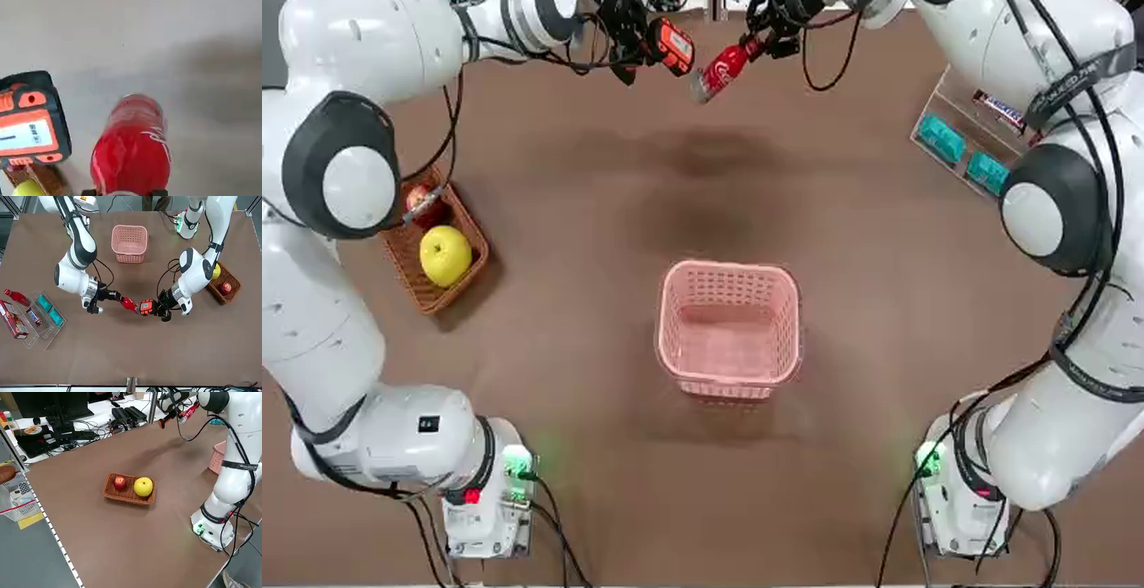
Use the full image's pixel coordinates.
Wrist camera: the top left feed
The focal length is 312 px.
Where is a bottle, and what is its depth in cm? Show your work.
Position in the image: (129, 157)
Edge pixels: (93, 183), (166, 185)
Apparent span = √((166 - 93)² + (185 - 183)²) = 73 px
Physical span ≈ 4.0 cm
Distance from the camera = focal length · physical span / apparent span = 312 · 4.0 / 73 = 17.1 cm
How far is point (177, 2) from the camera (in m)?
0.446
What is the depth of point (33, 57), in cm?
78.9
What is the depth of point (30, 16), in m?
0.749
